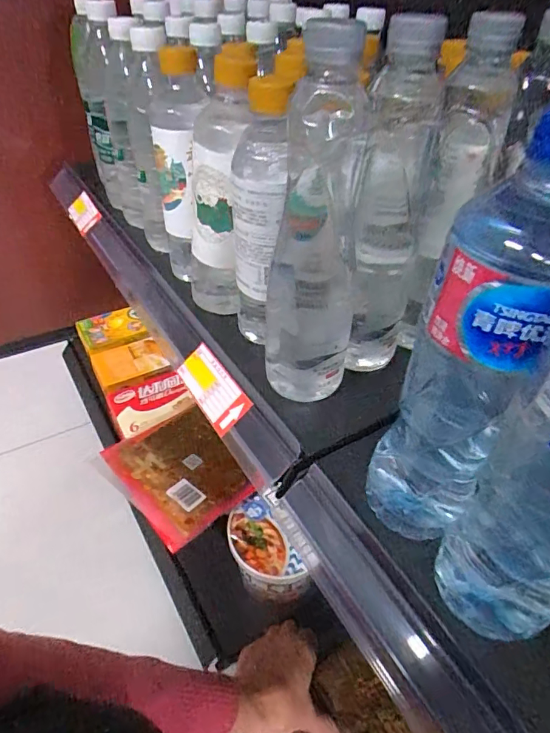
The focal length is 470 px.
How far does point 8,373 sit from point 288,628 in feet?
2.553

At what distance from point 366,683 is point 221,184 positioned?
0.515 metres

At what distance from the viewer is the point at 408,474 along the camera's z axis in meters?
0.282

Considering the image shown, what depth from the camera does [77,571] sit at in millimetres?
723

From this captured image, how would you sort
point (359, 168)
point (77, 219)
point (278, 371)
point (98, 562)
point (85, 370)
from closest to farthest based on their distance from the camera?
point (359, 168) → point (278, 371) → point (77, 219) → point (98, 562) → point (85, 370)

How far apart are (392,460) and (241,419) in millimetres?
135

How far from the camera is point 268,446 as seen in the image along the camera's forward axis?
0.361 meters

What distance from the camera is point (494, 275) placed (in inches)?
7.06

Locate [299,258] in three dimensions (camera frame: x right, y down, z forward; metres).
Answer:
(0.018, -0.080, 0.346)

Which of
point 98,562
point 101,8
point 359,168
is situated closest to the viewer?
point 359,168

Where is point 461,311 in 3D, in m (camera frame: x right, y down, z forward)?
(0.077, -0.023, 0.195)

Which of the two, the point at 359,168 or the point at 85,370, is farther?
the point at 85,370

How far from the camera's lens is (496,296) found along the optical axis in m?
0.181

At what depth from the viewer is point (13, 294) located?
0.946 m

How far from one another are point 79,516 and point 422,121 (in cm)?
72.7

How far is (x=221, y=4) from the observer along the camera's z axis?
24.28 inches

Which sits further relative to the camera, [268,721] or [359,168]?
[268,721]

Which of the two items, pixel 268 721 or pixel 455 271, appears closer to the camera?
pixel 455 271

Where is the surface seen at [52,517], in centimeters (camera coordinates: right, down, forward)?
(-35.6, 24.2, 75.4)

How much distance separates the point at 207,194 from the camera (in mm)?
388

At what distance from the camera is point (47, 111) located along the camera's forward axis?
64.1 cm

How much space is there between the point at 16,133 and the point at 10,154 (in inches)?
2.49

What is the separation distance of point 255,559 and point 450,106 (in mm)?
443
